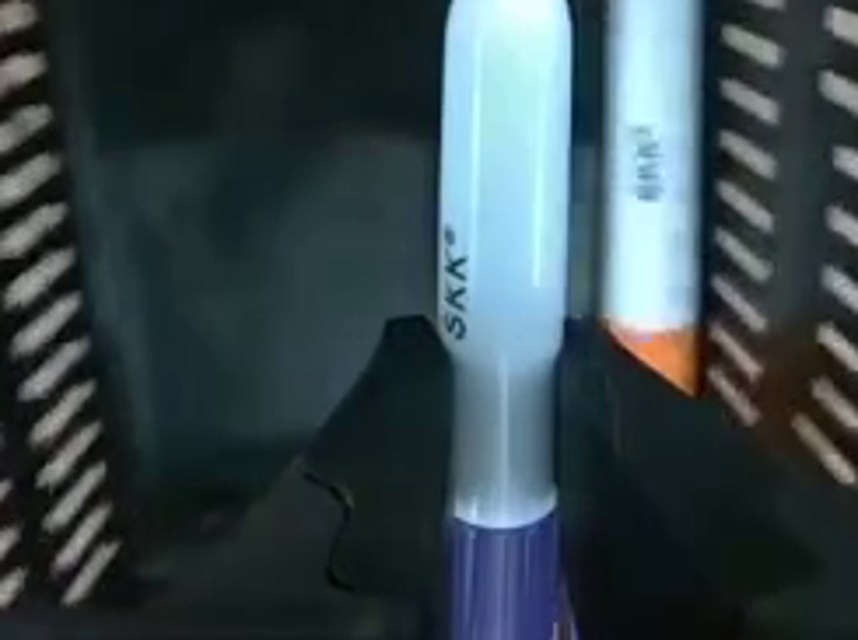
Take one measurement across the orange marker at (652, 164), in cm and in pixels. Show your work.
True span ≈ 1.2 cm
Opposite edges: (608, 164), (699, 166)
Span in the image = √((699 - 608)² + (166 - 164)²) = 91 px
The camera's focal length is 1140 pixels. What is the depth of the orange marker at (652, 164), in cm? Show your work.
Depth = focal length · true span / span in the image = 1140 · 1.2 / 91 = 15.0 cm
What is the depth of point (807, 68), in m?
0.126
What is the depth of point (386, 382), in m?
0.092
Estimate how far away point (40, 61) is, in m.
0.146
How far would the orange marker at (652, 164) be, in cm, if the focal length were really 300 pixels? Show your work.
Depth = focal length · true span / span in the image = 300 · 1.2 / 91 = 4.0 cm
